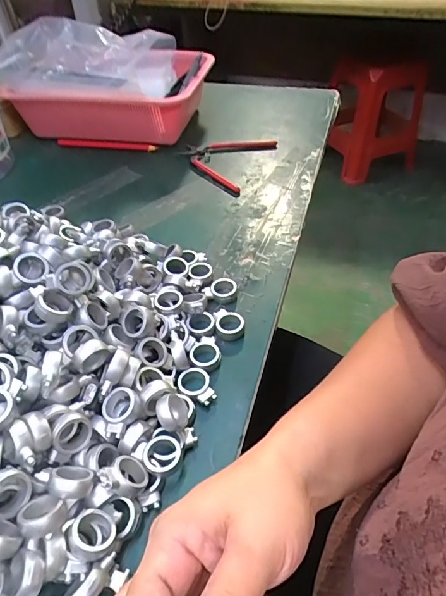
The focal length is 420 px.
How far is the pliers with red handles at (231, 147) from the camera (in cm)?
60.1
